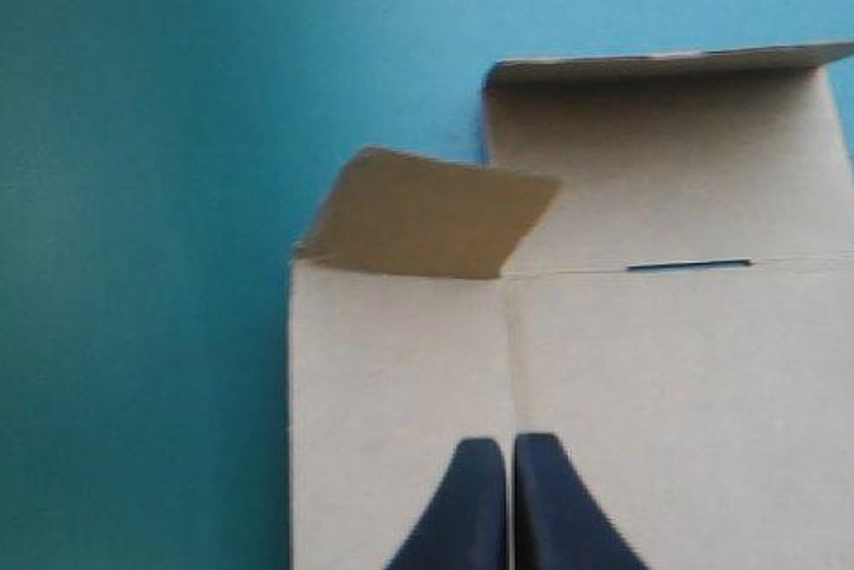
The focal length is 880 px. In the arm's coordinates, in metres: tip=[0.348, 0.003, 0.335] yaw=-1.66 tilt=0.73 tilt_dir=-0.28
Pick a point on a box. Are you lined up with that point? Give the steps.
Box: at (719, 403)
Where the gripper would land if lowered vertically: (406, 564)
Error right in the picture ≈ 0.132 m
Error up in the picture ≈ 0.061 m
Picture right, in the arm's axes = (cos(yaw), sin(yaw)) = (cos(-1.66), sin(-1.66)) = (-0.089, -0.996)
Picture up, in the arm's axes = (-sin(yaw), cos(yaw)) = (0.996, -0.089)
Move = error right × picture right + error up × picture up = 0.132 × (-0.089, -0.996) + 0.061 × (0.996, -0.089) = (0.049, -0.137) m
New position = tip + move = (0.348, 0.003) + (0.049, -0.137) = (0.397, -0.134) m
Distance to move = √(0.049² + (-0.137)²) = 0.145 m
Lined up (within 0.02 m)? 0.145 ≥ 0.02, so no
